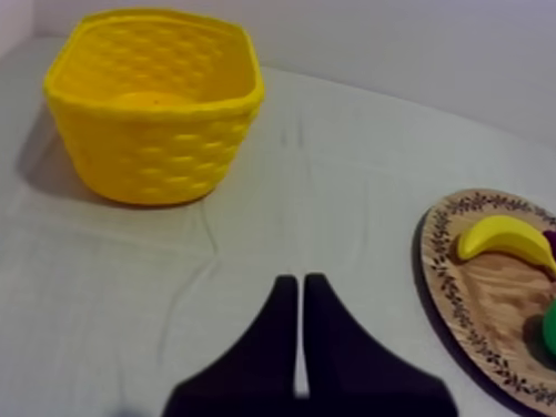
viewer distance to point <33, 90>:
18.8 in.
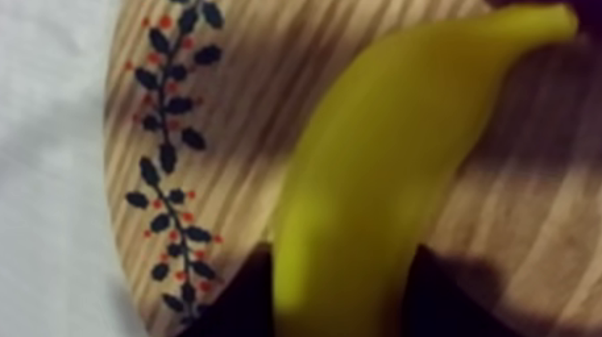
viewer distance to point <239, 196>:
5.5 in.
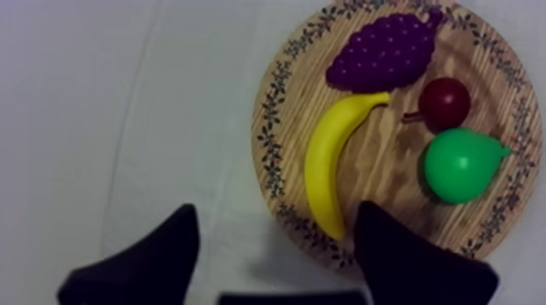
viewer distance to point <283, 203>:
13.7 in.
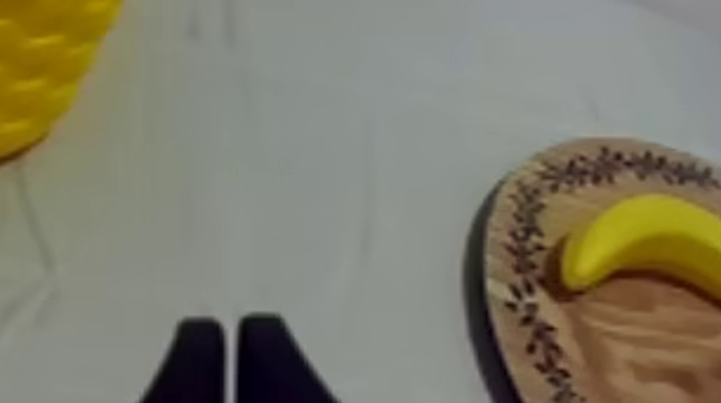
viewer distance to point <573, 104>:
23.4 in.
